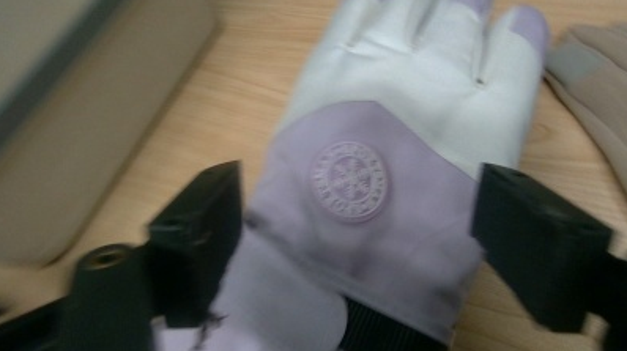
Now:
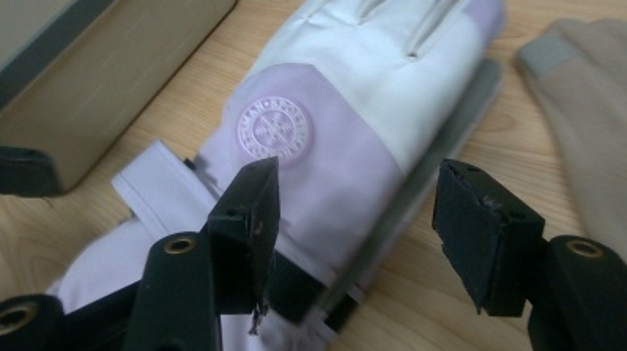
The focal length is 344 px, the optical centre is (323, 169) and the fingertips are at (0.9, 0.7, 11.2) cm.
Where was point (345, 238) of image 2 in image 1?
[461, 292]
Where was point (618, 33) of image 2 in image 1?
out of view
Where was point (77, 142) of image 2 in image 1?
[68, 202]
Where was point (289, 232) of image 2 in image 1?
[391, 291]
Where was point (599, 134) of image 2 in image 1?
out of view
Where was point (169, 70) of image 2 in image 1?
[155, 107]
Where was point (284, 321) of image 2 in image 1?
out of view
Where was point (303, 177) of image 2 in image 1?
[388, 225]
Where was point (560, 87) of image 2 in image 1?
[594, 94]
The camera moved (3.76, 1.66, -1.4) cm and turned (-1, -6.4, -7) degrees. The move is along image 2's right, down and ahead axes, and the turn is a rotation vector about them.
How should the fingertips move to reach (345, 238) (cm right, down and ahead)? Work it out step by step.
Match in image 1: (461, 292)
Lens distortion: small
With the camera's turn undone = (461, 292) rotated by (1, 6.4, 7) degrees = (490, 310)
Parallax in x = 490 − 345 = 145 px
Pixels from centre = 490 − 323 = 167 px
Depth = (focal length × move right − pixels from centre × move ahead) / parallax = (344 × 3.76 − 167 × (-1.4)) / 145 = (1293.44 − (-233.8)) / 145 = 1527.24 / 145 = 10.5 cm
Right of the camera = (x − centre x) × depth / focal length = (345 − 323) × 10.5 / 344 = 0.7 cm
Down from the camera = (y − centre y) × depth / focal length = (238 − 169) × 10.5 / 344 = 2.1 cm
Offset = (right, down, depth) − fingertips = (0.7, 2.1, 10.5) − (0.9, 0.7, 11.2) = (-0.2, 1.4, -0.7) cm
Between the fingers? maybe
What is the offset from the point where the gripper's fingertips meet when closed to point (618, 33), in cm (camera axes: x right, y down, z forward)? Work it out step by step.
Match in image 1: out of view, so can't triangulate
Depth ≈ 17.8 cm
Right of the camera = (x − centre x) × depth / focal length = (618 − 323) × 17.8 / 344 = 15.3 cm
Down from the camera = (y − centre y) × depth / focal length = (33 − 169) × 17.8 / 344 = -7.0 cm
Offset = (right, down, depth) − fingertips = (15.3, -7.0, 17.8) − (0.9, 0.7, 11.2) = (14.4, -7.7, 6.6) cm
Between the fingers? no
